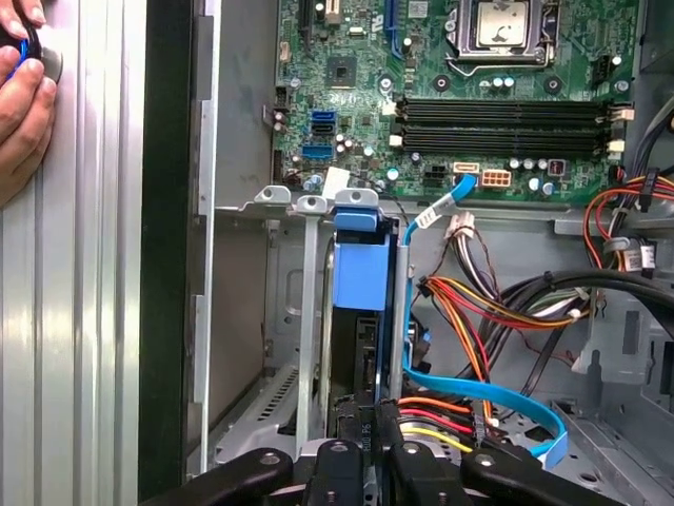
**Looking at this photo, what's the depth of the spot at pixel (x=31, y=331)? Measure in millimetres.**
371 mm

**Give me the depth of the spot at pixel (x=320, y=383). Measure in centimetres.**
18.2 cm

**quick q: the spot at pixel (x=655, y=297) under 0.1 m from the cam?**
No

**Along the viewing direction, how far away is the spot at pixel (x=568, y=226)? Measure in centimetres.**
29.5 cm

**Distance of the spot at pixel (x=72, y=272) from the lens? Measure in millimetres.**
363 mm

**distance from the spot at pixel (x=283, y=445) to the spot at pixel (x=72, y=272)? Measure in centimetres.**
27.1 cm

